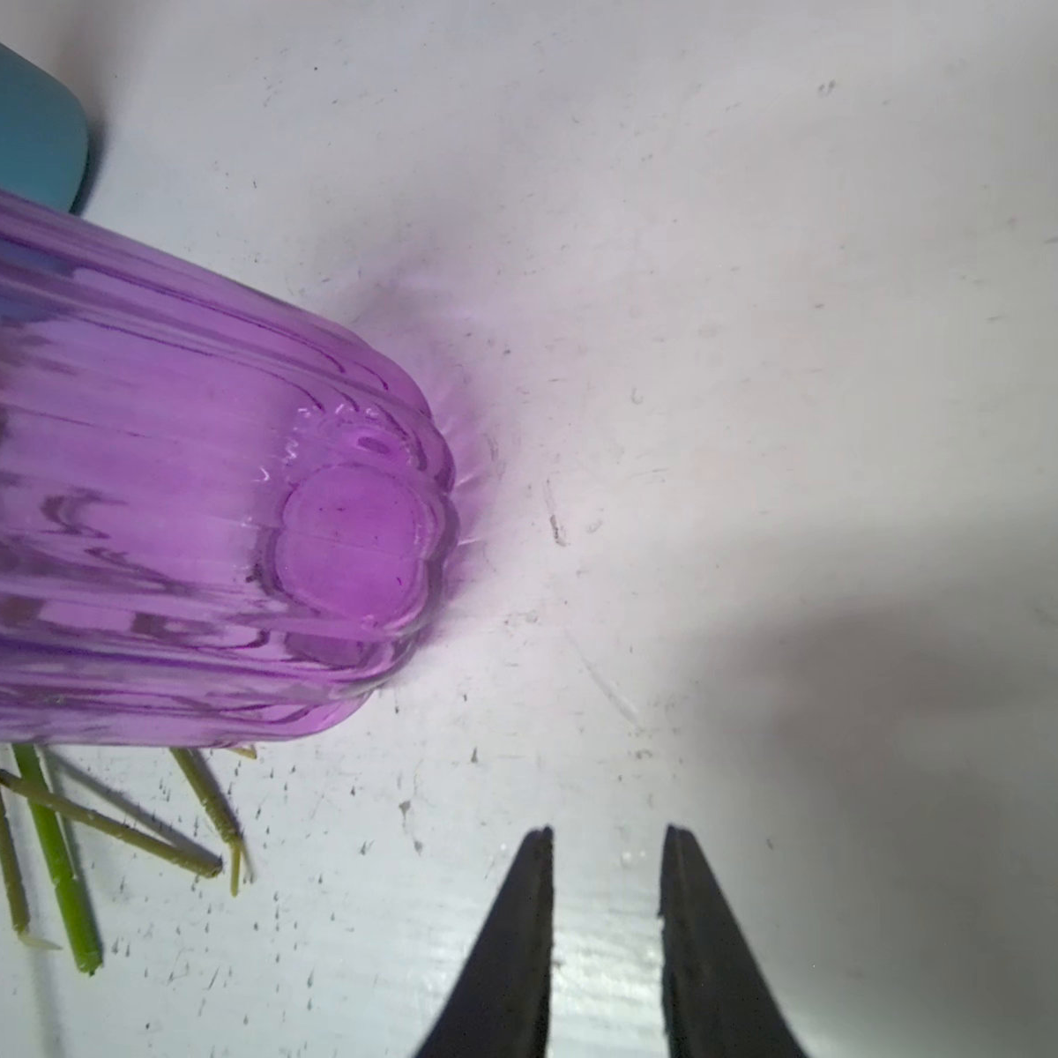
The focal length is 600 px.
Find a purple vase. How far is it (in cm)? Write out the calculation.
Location: (113, 523)
Edge pixels: (98, 742), (112, 234)
Size in pixels = sqrt((112 - 98)^2 + (742 - 234)^2) = 508 px
True size ≈ 9.0 cm
Depth = focal length * true size / size in pixels = 600 * 9.0 / 508 = 10.6 cm
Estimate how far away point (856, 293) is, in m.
0.135
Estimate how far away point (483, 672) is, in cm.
15.6
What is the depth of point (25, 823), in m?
0.225
